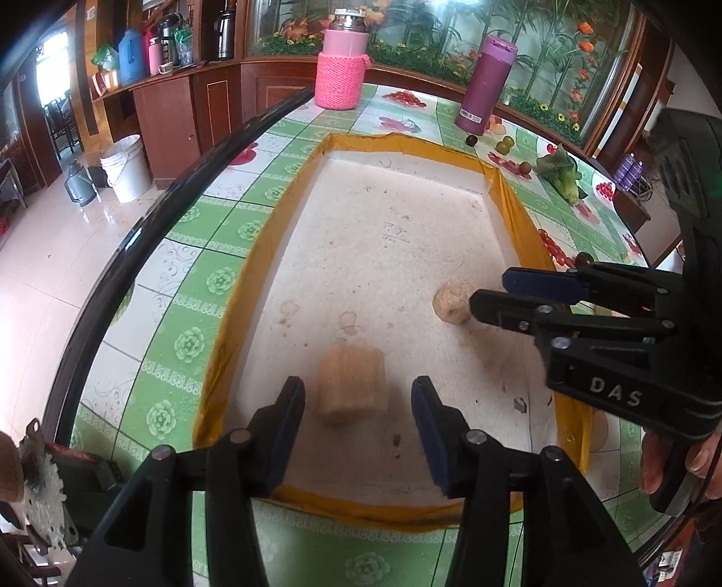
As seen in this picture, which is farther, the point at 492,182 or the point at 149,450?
the point at 492,182

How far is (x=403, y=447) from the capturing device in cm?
12.9

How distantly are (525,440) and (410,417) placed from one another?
81mm

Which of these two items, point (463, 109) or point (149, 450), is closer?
point (149, 450)

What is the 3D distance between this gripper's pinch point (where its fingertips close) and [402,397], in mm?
31

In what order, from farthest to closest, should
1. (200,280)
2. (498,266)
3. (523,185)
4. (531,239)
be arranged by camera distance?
(523,185)
(498,266)
(531,239)
(200,280)

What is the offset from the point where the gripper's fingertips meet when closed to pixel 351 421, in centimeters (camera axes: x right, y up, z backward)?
(-0.2, -2.0, 0.1)

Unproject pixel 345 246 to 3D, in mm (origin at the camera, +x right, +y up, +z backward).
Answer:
(-8, 46, -196)

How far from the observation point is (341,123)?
13.09 inches

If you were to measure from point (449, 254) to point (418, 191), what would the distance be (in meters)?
0.09

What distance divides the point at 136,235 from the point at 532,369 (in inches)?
12.42

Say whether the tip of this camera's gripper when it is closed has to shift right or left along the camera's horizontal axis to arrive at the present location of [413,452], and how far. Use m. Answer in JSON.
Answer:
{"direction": "right", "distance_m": 0.030}

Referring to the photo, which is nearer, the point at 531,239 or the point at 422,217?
the point at 531,239

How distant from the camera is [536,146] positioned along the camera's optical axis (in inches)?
17.86

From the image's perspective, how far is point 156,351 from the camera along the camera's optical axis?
13.4 centimetres

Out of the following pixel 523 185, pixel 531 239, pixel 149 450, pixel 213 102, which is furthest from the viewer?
pixel 213 102

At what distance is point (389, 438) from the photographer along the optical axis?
131mm

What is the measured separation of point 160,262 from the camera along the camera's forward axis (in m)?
0.17

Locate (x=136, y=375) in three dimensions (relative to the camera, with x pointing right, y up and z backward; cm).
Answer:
(-13.1, -3.8, -12.4)

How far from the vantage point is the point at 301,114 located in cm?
33.3

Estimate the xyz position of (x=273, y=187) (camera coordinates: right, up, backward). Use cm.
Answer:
(-7.5, 11.2, -22.6)

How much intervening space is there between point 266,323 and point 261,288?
0.02 metres

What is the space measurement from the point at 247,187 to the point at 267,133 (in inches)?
4.84

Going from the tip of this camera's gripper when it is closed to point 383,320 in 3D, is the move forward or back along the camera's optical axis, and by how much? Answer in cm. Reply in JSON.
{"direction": "forward", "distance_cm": 3.9}

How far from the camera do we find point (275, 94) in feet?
3.17

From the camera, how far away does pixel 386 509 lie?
0.285 ft
